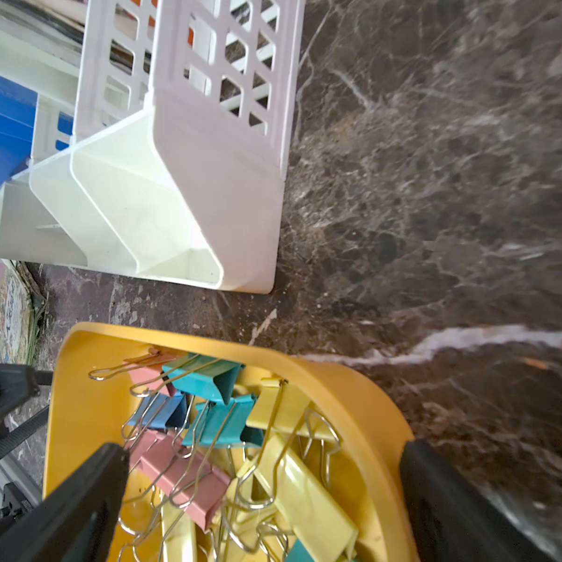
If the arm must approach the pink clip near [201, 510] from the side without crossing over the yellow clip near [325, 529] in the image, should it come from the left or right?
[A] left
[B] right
A
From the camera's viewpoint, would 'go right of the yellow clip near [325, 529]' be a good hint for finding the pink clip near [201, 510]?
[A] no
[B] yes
A
